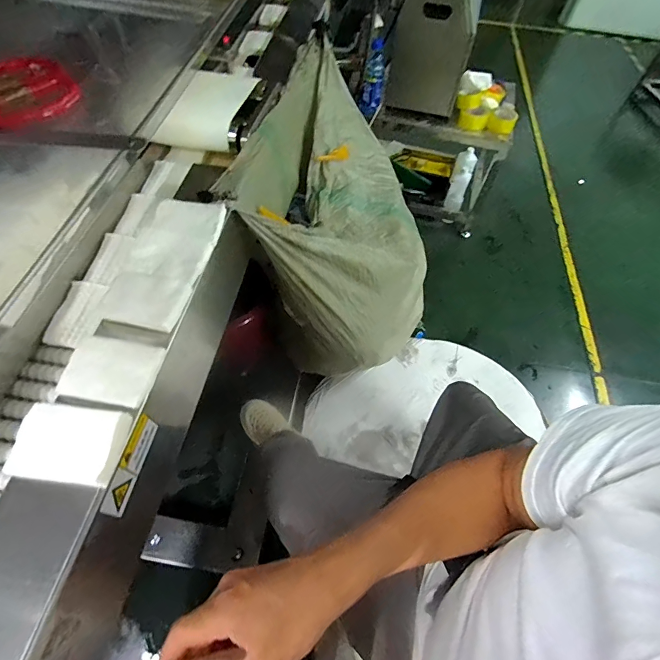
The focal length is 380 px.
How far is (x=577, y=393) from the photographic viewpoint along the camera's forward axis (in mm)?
1463

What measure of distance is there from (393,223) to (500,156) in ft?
2.605

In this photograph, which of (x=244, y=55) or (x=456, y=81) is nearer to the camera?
(x=244, y=55)

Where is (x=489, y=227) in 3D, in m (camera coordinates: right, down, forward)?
(0.773, -0.497, 1.841)

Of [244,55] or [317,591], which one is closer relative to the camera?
[317,591]

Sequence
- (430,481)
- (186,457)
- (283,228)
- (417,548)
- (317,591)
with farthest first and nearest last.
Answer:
(186,457) > (283,228) > (430,481) > (417,548) > (317,591)

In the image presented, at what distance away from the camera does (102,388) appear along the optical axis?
0.415 m

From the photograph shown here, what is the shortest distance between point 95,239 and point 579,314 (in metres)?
1.770

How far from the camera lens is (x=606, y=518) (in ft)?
0.789

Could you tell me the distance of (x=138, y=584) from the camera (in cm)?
113.9

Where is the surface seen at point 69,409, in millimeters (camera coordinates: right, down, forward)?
(-277, 85, 404)

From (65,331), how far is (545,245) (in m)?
2.067

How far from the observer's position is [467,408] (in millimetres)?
802

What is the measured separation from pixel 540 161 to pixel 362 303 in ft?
6.116

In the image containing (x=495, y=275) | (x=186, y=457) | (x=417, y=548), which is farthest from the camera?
(x=495, y=275)

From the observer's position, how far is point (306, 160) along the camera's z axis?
1042 mm

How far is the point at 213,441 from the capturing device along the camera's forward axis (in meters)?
1.263

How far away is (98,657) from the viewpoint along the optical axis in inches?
36.31

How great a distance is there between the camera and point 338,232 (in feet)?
3.353

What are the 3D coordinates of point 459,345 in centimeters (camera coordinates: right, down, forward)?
(52.7, 6.5, 155.0)

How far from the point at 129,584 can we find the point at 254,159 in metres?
1.172

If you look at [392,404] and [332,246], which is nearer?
[332,246]

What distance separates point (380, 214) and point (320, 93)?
0.356 metres
